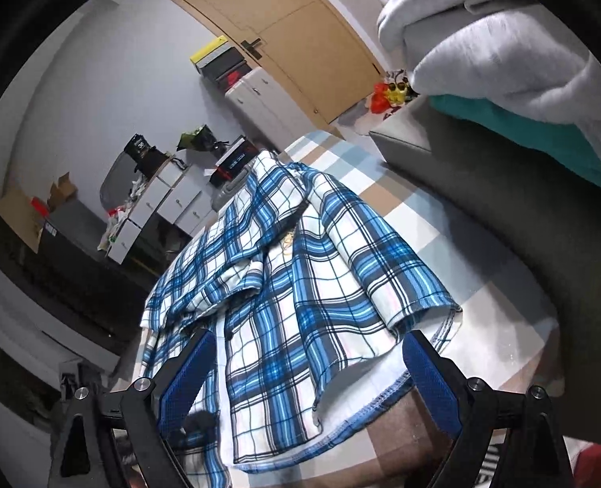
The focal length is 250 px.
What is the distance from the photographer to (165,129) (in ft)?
5.080

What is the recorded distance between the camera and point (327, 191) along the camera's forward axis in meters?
0.285

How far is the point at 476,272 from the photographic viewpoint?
0.468 ft

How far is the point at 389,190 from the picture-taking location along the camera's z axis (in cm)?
25.9

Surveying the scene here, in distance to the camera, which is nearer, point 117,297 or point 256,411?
point 256,411

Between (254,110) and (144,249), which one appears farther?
(144,249)

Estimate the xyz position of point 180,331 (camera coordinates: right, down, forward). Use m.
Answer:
(-0.210, 0.147, 0.370)

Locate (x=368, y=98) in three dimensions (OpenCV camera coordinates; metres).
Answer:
(0.555, -1.240, 1.764)

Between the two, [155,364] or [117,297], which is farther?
[117,297]

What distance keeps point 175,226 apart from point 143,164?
562mm

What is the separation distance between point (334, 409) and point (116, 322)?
2.461 metres

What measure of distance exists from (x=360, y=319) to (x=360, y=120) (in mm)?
1676

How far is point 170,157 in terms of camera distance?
4.715ft

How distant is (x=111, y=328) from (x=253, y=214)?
7.922 ft

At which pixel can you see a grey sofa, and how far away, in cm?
[503,177], 11.3 cm

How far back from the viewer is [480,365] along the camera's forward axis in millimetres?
105

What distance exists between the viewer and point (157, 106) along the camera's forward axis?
142.9 centimetres

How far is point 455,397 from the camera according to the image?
57 millimetres

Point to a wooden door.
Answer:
(303, 45)
